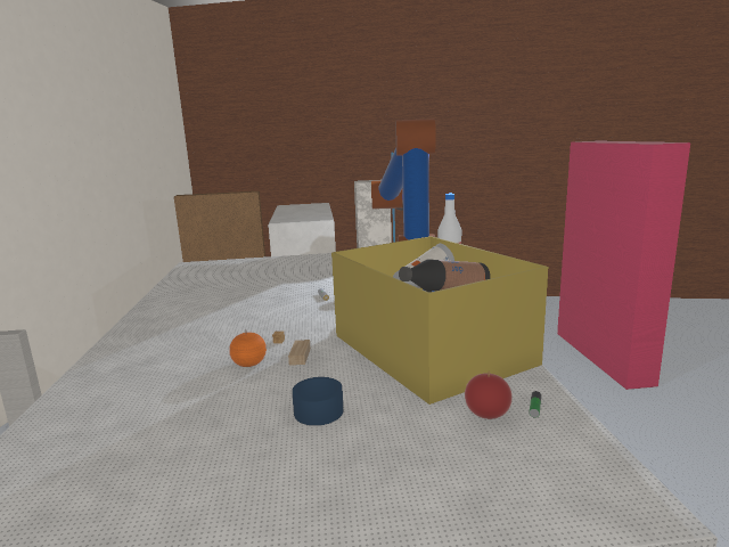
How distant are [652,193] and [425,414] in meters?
2.133

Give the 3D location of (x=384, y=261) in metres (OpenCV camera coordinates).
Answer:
(0.052, -0.031, 1.295)

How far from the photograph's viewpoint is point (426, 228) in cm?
144.3

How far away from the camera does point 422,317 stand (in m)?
0.912

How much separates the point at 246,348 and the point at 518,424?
579 millimetres

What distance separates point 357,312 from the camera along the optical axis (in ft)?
3.770

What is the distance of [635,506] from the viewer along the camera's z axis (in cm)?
67.0

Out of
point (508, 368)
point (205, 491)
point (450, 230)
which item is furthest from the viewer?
point (450, 230)

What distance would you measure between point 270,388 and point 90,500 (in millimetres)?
378

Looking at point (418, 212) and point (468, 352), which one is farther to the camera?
point (418, 212)

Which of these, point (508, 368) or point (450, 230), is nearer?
point (508, 368)

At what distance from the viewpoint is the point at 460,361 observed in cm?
95.6

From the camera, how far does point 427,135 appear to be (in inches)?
53.58

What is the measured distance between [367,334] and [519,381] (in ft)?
1.109

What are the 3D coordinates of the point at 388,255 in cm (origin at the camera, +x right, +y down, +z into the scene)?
(6.4, -4.6, 129.8)

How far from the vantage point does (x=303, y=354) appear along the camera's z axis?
1.121m

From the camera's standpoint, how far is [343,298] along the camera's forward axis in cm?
120.2
